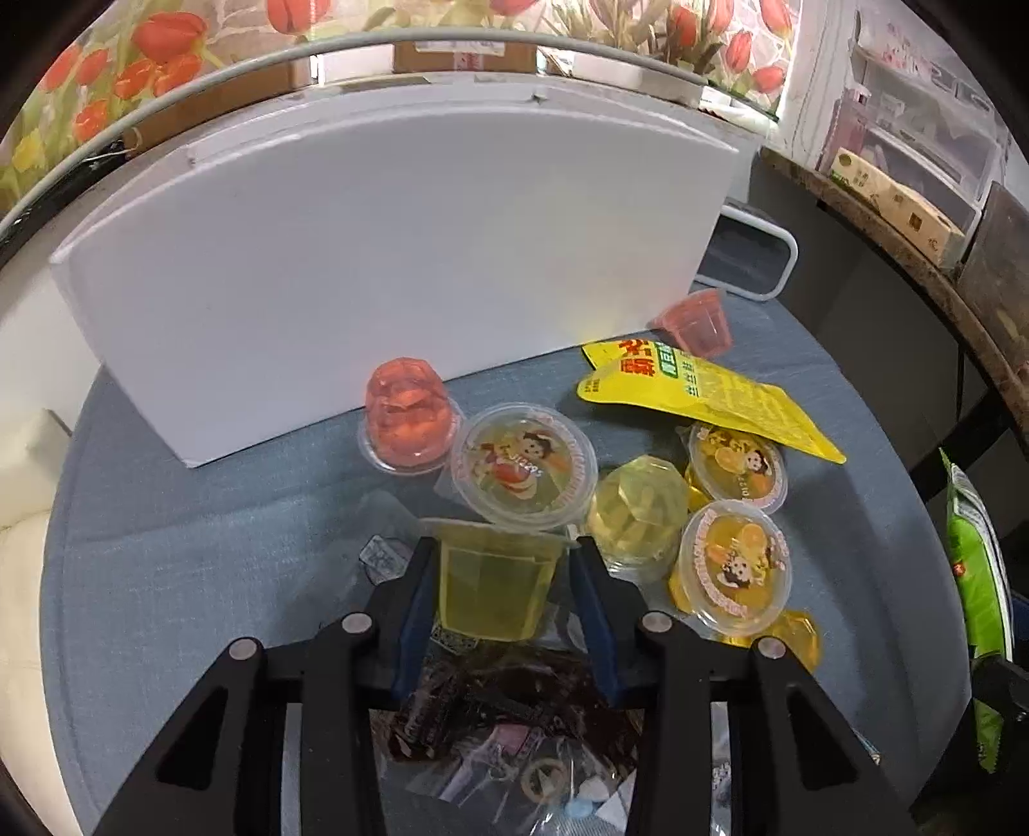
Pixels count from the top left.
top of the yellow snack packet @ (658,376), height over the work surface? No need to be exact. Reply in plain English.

The top of the yellow snack packet @ (658,376) is 4 cm above the work surface.

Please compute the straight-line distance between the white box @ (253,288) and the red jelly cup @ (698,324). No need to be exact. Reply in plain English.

From the white box @ (253,288) to the red jelly cup @ (698,324) it is 21 cm.

